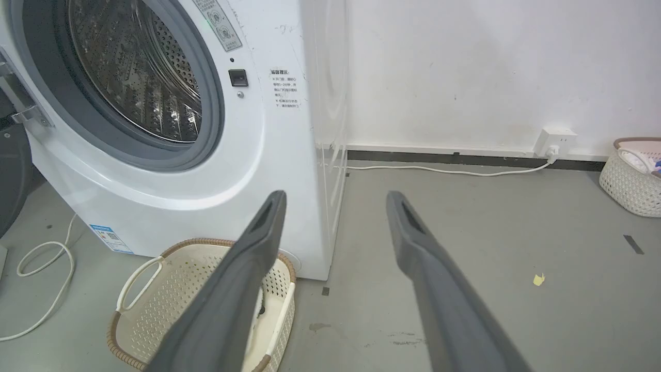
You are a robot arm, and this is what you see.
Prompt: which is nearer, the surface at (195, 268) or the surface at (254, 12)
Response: The surface at (254, 12)

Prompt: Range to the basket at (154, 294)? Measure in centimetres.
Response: 49.3 cm

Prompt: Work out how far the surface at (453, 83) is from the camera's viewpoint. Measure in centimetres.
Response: 76.1 cm

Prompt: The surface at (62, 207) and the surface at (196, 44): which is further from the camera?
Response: The surface at (62, 207)

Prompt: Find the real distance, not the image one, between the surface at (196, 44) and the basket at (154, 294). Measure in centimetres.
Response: 47.1 cm

